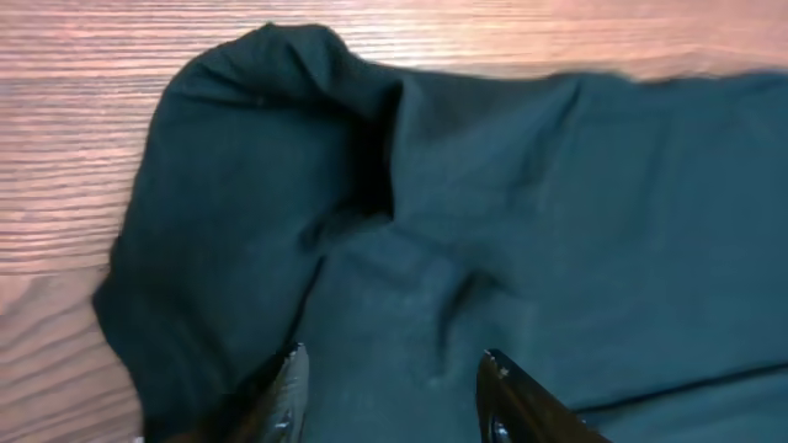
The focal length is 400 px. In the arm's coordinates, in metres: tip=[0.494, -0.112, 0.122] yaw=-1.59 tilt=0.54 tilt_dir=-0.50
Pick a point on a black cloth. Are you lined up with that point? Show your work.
Black cloth: pixel (539, 219)
Where the gripper would land: (330, 288)
Error right in the image ≈ 0.131 m
Error up in the image ≈ 0.040 m
Image right, in the arm's axes = (cos(yaw), sin(yaw)) = (cos(-1.59), sin(-1.59)) = (-0.019, -1.000)
Image up, in the arm's axes = (-sin(yaw), cos(yaw)) = (1.000, -0.019)
Move = error right × image right + error up × image up = 0.131 × (-0.019, -1.000) + 0.040 × (1.000, -0.019) = (0.038, -0.132) m
New position = tip + move = (0.494, -0.112) + (0.038, -0.132) = (0.532, -0.244) m
Length of the move = √(0.038² + (-0.132)²) = 0.137 m
Lined up (within 0.02 m)? 0.137 ≥ 0.02, so no
